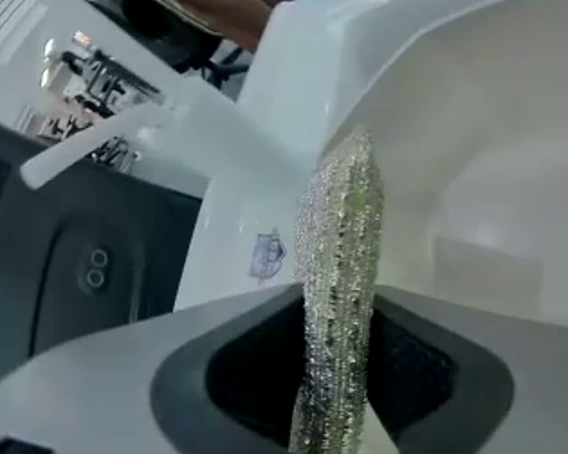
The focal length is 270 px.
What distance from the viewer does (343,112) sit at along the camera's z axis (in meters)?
0.211

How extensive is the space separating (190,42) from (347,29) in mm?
999

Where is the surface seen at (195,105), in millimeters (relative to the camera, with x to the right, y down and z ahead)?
(-53, -67, 145)

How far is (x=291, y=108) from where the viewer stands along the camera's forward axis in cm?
24.0

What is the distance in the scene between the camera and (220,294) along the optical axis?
0.234 metres

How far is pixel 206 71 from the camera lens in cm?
135.0

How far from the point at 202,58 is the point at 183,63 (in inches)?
3.63

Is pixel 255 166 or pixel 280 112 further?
pixel 280 112

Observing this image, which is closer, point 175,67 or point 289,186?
point 289,186

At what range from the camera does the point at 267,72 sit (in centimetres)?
26.9

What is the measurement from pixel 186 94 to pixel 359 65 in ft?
0.542

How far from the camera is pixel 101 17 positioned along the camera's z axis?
0.339 ft

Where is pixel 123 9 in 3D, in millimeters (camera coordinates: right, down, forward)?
(-652, -757, 756)

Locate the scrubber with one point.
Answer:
[341,283]

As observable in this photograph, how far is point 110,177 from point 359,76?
38.9 centimetres

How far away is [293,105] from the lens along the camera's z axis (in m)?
0.240

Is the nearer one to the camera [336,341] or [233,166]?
[336,341]

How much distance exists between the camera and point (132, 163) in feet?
8.343
